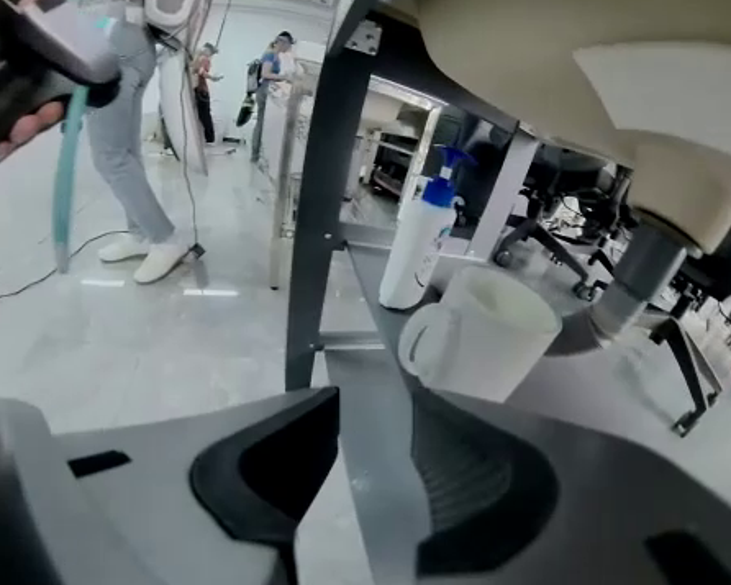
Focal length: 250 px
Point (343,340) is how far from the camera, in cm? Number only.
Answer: 54.4
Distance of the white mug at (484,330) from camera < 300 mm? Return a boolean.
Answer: true
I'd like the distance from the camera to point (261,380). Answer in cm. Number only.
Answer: 61.0
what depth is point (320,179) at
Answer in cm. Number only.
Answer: 32.1
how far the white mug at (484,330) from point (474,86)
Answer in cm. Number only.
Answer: 23.5
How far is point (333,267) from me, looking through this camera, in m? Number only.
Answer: 1.131
